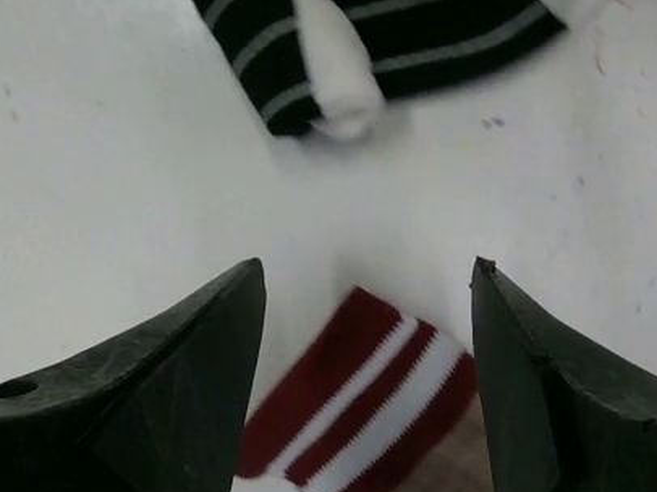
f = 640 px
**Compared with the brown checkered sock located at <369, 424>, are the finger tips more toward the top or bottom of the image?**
top

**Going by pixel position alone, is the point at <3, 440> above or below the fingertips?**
below

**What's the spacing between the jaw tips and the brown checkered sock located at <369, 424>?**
7.8cm

